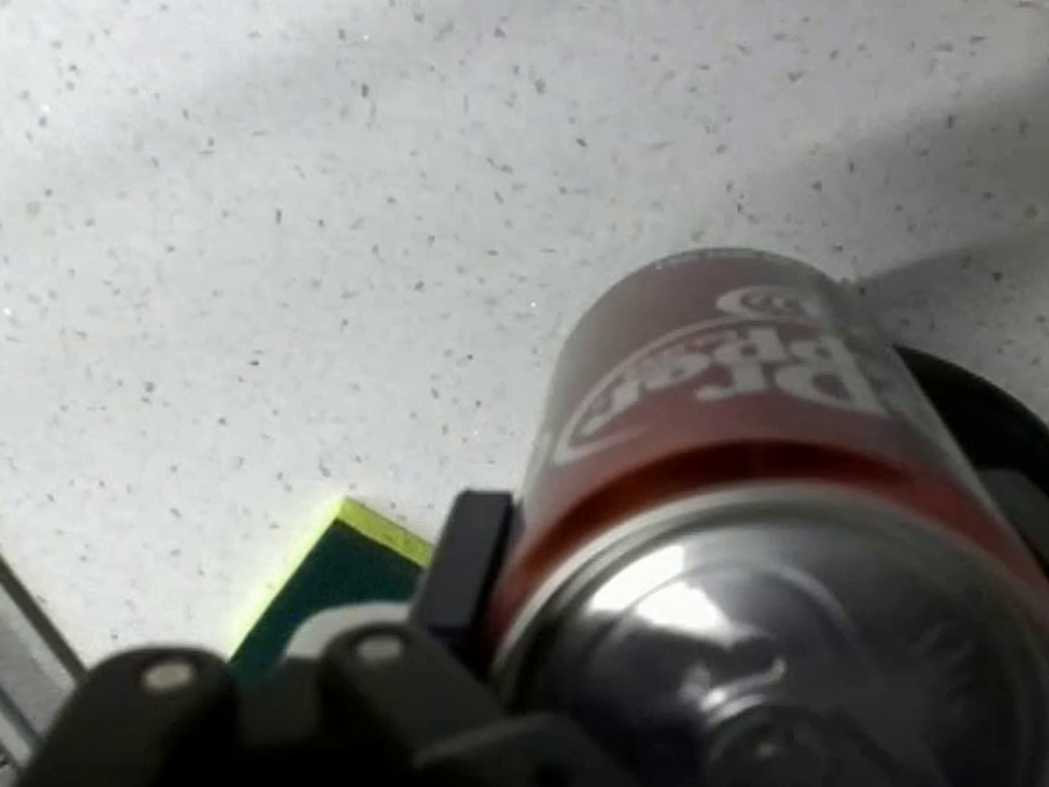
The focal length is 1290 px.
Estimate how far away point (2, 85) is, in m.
0.310
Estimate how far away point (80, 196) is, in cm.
32.3
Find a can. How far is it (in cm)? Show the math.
Position in the image: (777, 597)
Opposite edges: (516, 537), (1018, 537)
Size in pixels = 1018 - 516 = 502 px
Physical size ≈ 5.0 cm
Depth = focal length × physical size / size in pixels = 1290 × 5.0 / 502 = 12.8 cm
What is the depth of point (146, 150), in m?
0.315
